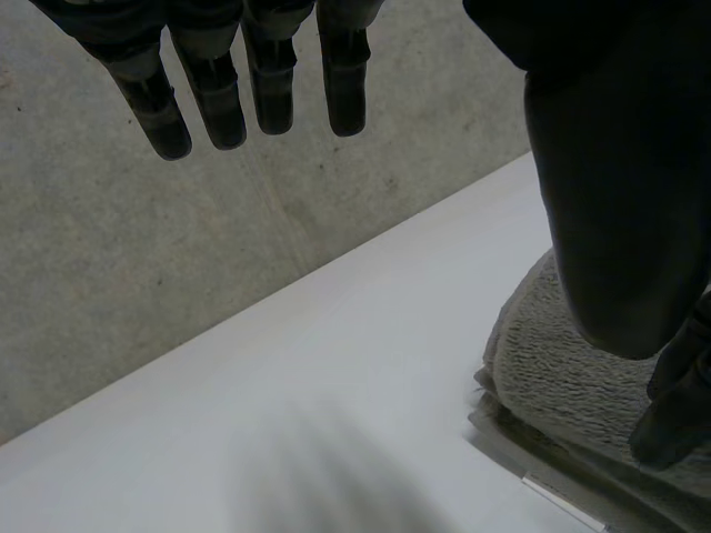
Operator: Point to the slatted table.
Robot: not visible
